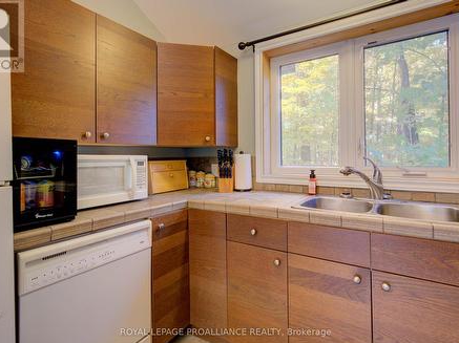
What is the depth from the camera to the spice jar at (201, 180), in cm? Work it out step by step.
Edge pixels: (200, 171), (200, 187)
Physical size across the line of sight ≈ 14.4 cm
Size in pixels = 187 - 171 = 16 px
Focal length ≈ 260 px
Distance = focal length · physical size / size in pixels = 260 · 14.4 / 16 = 234.0 cm
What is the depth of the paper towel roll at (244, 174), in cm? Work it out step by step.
Edge pixels: (242, 152), (243, 190)
Physical size across the line of sight ≈ 29.2 cm
Size in pixels = √((243 - 242)² + (190 - 152)²) = 38 px
Distance = focal length · physical size / size in pixels = 260 · 29.2 / 38 = 199.8 cm
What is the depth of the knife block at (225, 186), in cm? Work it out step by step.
Edge pixels: (217, 185), (233, 185)
Physical size across the line of sight ≈ 12.3 cm
Size in pixels = 233 - 217 = 16 px
Distance = focal length · physical size / size in pixels = 260 · 12.3 / 16 = 199.9 cm
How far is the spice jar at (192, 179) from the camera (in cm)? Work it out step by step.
Edge pixels: (191, 170), (192, 187)
Physical size across the line of sight ≈ 15.9 cm
Size in pixels = √((192 - 191)² + (187 - 170)²) = 17 px
Distance = focal length · physical size / size in pixels = 260 · 15.9 / 17 = 243.2 cm
